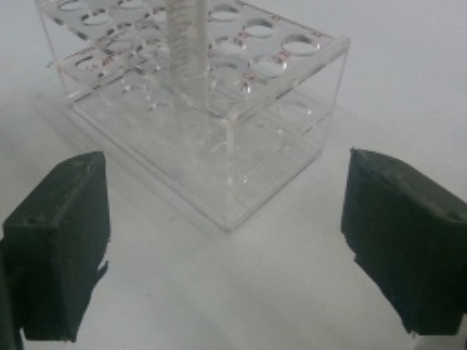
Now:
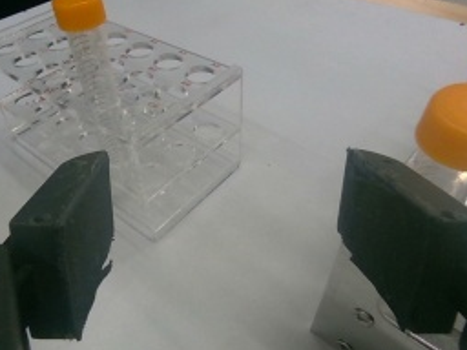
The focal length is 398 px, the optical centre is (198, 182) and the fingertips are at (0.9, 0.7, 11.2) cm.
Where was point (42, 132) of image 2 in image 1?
[105, 100]
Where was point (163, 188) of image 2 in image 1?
[240, 174]
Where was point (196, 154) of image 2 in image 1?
[282, 136]
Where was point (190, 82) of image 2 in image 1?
[289, 54]
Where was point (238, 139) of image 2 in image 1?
[326, 122]
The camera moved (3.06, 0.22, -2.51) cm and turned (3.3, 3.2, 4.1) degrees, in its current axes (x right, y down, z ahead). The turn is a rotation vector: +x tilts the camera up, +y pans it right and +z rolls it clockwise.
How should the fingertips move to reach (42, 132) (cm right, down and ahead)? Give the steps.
Same point in image 1: (105, 100)
Lens distortion: small
Corrected for the turn = (105, 100) rotated by (-3.3, -3.2, -4.1) degrees = (77, 130)
Disparity in x = 77 − 42 = 35 px
Pixels from centre = 77 − 198 = -121 px
Depth = (focal length × move right − pixels from centre × move ahead) / disparity = (398 × 3.06 − (-121) × (-2.51)) / 35 = (1217.88 − 303.71) / 35 = 914.17 / 35 = 26.1 cm
Right of the camera = (x − centre x) × depth / focal length = (42 − 198) × 26.1 / 398 = -10.2 cm
Down from the camera = (y − centre y) × depth / focal length = (132 − 182) × 26.1 / 398 = -3.3 cm
Offset = (right, down, depth) − fingertips = (-10.2, -3.3, 26.1) − (0.9, 0.7, 11.2) = (-11.1, -4.0, 14.9) cm
Between the fingers? no
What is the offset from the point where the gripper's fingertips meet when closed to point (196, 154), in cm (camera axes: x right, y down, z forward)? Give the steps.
Same point in image 1: (282, 136)
Lens distortion: small
Corrected for the turn = (282, 136) rotated by (-3.3, -3.2, -4.1) degrees = (256, 154)
Disparity in x = 256 − 196 = 60 px
Pixels from centre = 256 − 198 = 58 px
Depth = (focal length × move right − pixels from centre × move ahead) / disparity = (398 × 3.06 − 58 × (-2.51)) / 60 = (1217.88 − (-145.58)) / 60 = 1363.46 / 60 = 22.7 cm
Right of the camera = (x − centre x) × depth / focal length = (196 − 198) × 22.7 / 398 = -0.1 cm
Down from the camera = (y − centre y) × depth / focal length = (154 − 182) × 22.7 / 398 = -1.6 cm
Offset = (right, down, depth) − fingertips = (-0.1, -1.6, 22.7) − (0.9, 0.7, 11.2) = (-1.0, -2.3, 11.5) cm
Between the fingers? no
